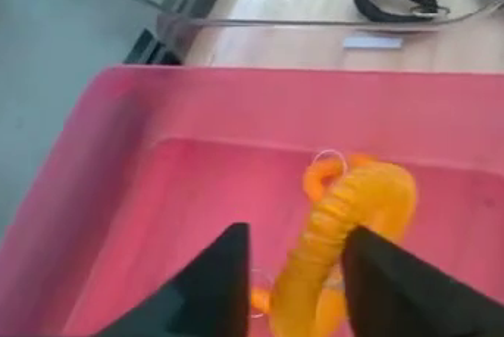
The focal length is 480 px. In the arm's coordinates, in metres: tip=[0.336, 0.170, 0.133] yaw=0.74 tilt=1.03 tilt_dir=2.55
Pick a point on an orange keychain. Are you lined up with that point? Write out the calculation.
Orange keychain: at (328, 249)
Going straight down, the gripper lands at: (306, 258)
Offset right in the image ≈ 0.006 m
Offset up in the image ≈ 0.000 m
Image right, in the arm's axes = (cos(yaw), sin(yaw)) = (cos(0.74), sin(0.74)) = (0.738, 0.674)
Image up, in the arm's axes = (-sin(yaw), cos(yaw)) = (-0.674, 0.738)
Move = offset right × image right + offset up × image up = 0.006 × (0.738, 0.674) + 0.000 × (-0.674, 0.738) = (0.004, 0.004) m
New position = tip + move = (0.336, 0.170) + (0.004, 0.004) = (0.340, 0.174) m
Length of the move = √(0.004² + 0.004²) = 0.006 m
Lined up (within 0.02 m)? 0.006 < 0.02, so yes
